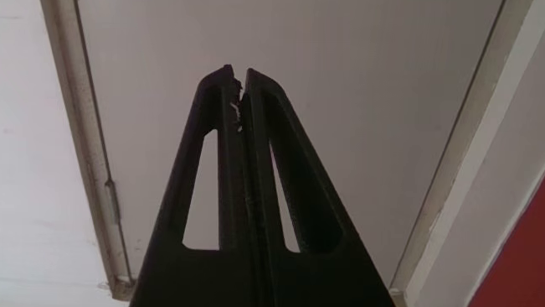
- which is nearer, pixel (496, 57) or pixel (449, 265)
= pixel (496, 57)
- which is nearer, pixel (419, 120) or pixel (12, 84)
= pixel (12, 84)
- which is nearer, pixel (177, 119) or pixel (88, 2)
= pixel (88, 2)
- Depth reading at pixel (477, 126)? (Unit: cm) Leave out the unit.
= 78.9
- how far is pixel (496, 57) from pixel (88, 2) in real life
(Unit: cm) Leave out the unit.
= 50.2
